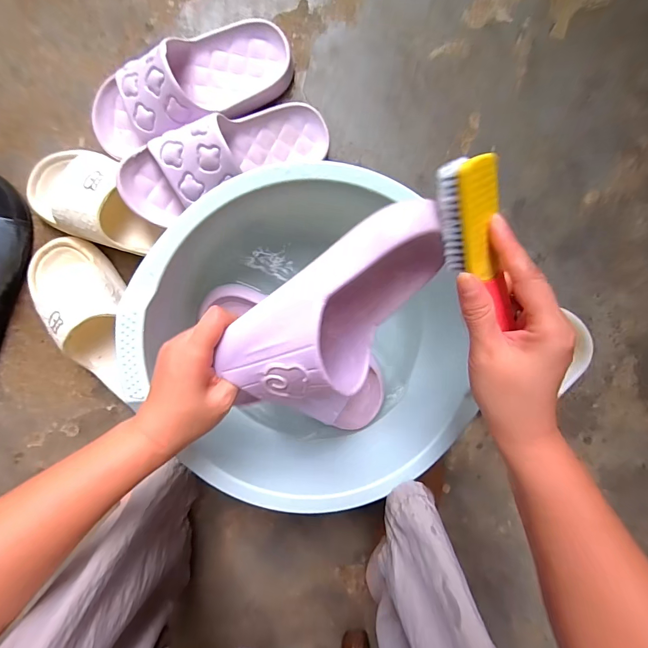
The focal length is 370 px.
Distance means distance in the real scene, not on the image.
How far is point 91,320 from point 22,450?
23.5cm

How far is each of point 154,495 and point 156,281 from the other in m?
0.21

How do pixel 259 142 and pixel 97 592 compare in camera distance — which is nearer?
pixel 97 592

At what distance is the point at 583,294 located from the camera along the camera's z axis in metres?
0.54

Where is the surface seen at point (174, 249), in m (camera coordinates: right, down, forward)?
(-0.143, -0.072, 0.352)

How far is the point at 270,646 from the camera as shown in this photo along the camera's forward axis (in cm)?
57.2

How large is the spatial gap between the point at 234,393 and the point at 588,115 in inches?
23.36

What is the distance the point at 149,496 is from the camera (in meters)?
0.37

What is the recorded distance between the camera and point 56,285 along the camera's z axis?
17.82 inches

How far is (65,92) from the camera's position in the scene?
1.513 feet

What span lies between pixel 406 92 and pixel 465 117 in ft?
0.28

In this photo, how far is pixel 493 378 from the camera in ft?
0.83

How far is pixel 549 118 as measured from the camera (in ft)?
1.63

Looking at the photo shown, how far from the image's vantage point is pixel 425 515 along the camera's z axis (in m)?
0.34

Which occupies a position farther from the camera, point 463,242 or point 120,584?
point 120,584

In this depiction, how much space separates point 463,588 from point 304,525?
0.33 meters

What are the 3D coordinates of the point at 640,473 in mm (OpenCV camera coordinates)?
(496, 235, 578)

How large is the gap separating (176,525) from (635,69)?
83.7cm

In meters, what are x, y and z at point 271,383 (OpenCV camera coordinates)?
(-0.042, 0.047, 0.295)

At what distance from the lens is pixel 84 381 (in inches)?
19.93

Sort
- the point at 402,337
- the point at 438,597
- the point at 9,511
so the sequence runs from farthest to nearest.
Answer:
the point at 402,337, the point at 438,597, the point at 9,511

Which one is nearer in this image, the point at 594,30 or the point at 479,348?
the point at 479,348

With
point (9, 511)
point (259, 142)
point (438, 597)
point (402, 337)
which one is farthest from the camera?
point (402, 337)
